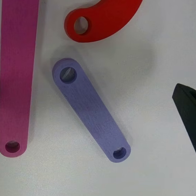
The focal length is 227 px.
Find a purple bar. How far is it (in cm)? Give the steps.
Position in the image: (91, 109)
Opposite edges: (79, 118), (103, 102)
Size in the image = √((103 − 79)² + (118 − 102)²) = 29 px
Real size ≈ 1.8 cm
Distance from the camera = focal length × real size / size in the image = 227 × 1.8 / 29 = 14.1 cm
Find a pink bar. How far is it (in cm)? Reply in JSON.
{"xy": [16, 64], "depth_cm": 12.3}
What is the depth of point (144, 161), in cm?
17.9
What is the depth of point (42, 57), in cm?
13.1
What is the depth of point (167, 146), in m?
0.18
